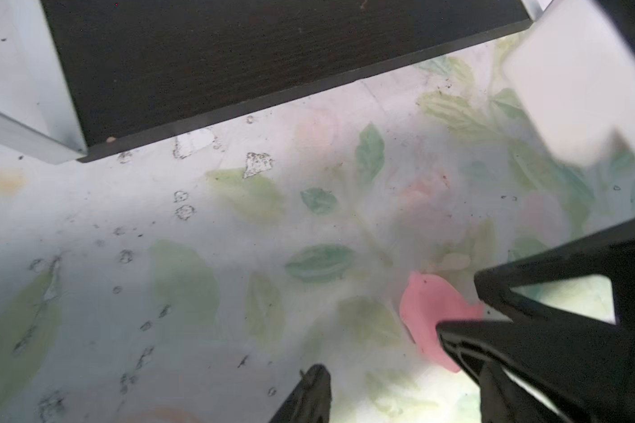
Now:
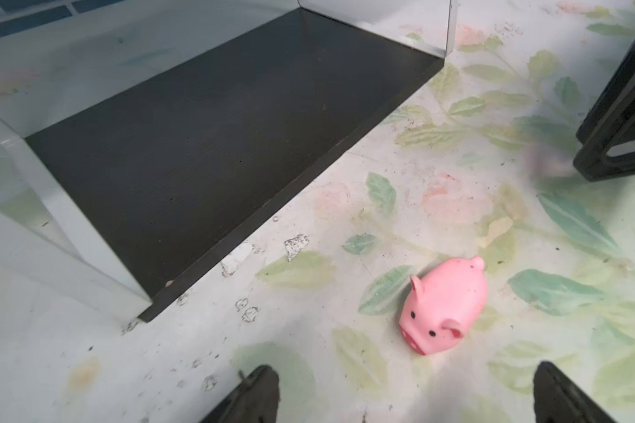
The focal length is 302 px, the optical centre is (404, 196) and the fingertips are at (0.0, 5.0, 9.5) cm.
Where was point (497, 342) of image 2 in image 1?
[384, 361]
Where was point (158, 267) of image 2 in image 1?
[105, 114]
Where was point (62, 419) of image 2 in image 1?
out of view
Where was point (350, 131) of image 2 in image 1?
[375, 61]
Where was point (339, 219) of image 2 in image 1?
[313, 160]
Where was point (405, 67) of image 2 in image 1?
[484, 4]
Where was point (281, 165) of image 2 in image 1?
[280, 61]
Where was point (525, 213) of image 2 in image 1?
[486, 261]
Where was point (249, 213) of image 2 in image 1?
[221, 103]
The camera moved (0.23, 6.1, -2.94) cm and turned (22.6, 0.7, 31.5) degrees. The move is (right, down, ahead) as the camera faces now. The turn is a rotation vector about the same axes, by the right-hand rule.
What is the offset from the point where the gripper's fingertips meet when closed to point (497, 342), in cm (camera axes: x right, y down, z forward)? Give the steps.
In image 1: (384, 361)
Lens distortion: small
Corrected for the turn = (384, 361) rotated by (-22.6, -0.7, -31.5) degrees = (536, 543)
Parallax in y = 543 − 342 = 201 px
Pixels from centre = 543 − 196 = 347 px
Depth = (focal length × move down − pixels from centre × move ahead) / parallax = (302 × 6.1 − 347 × (-2.94)) / 201 = (1842.2 − (-1020.18)) / 201 = 2862.38 / 201 = 14.2 cm
Right of the camera ≈ 4.4 cm
Down from the camera ≈ 6.4 cm
From the fingertips = (right, down, depth) − fingertips = (4.4, 6.4, 14.2) − (0.0, 5.0, 9.5) = (4.4, 1.4, 4.7) cm
Would closing now pinch that exact spot? no
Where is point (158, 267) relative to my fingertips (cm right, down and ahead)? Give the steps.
In image 1: (105, 114)
Lens distortion: small
Corrected for the turn = (105, 114) rotated by (-22.6, -0.7, -31.5) degrees = (108, 415)
Parallax in y = 415 − 267 = 148 px
Pixels from centre = 415 − 196 = 219 px
Depth = (focal length × move down − pixels from centre × move ahead) / parallax = (302 × 6.1 − 219 × (-2.94)) / 148 = (1842.2 − (-643.86)) / 148 = 2486.06 / 148 = 16.8 cm
Right of the camera ≈ -13.7 cm
Down from the camera ≈ 3.6 cm
From the fingertips = (right, down, depth) − fingertips = (-13.7, 3.6, 16.8) − (0.0, 5.0, 9.5) = (-13.7, -1.4, 7.3) cm
Would closing now pinch that exact spot? no
